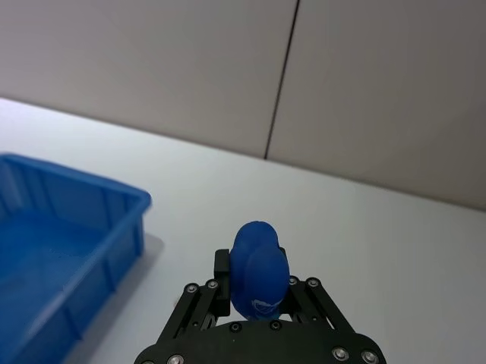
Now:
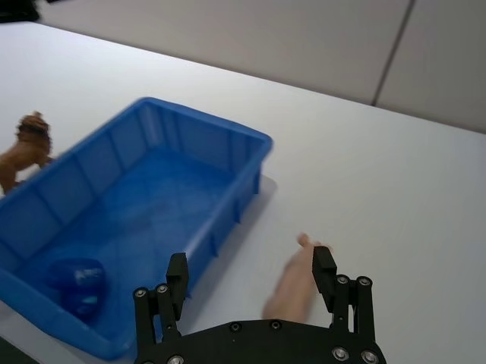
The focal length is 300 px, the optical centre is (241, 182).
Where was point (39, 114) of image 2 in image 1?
out of view
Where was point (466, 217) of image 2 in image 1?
[347, 259]
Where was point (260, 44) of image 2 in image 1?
[152, 102]
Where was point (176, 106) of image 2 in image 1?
[42, 163]
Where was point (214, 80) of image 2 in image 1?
[104, 136]
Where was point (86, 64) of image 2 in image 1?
out of view
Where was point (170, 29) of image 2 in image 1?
[56, 85]
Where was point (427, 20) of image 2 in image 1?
[296, 86]
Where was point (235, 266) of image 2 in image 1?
[104, 348]
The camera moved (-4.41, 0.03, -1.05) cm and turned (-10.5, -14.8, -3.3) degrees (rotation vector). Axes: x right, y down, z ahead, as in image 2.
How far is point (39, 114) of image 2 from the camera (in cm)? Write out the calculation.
Same point in image 1: out of view, so can't triangulate
Depth by eye ~ 35.4 cm
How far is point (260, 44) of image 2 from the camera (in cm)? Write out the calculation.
Same point in image 1: (152, 102)
Lens distortion: small
With the camera's turn undone = (152, 102) rotated by (10.5, 14.8, 3.3) degrees = (235, 41)
Disparity in x = 235 - 260 = -25 px
Pixels from centre = 235 - 241 = -6 px
Depth = (focal length * move right - pixels from centre * move ahead) / disparity = (300 * (-4.41) - (-6) * (-1.05)) / (-25) = (-1323 - 6.3) / (-25) = -1329.3 / (-25) = 53.2 cm
